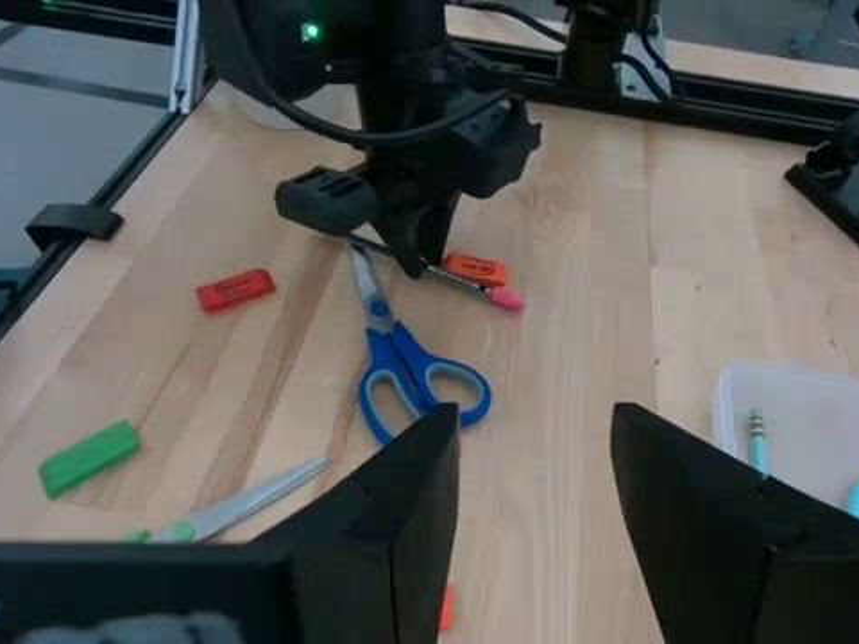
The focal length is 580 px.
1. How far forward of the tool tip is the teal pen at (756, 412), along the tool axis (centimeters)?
22.8 cm
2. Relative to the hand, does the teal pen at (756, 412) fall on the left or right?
right
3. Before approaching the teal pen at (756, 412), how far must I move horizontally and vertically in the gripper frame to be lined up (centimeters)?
right by 16.5 cm and down by 12.5 cm
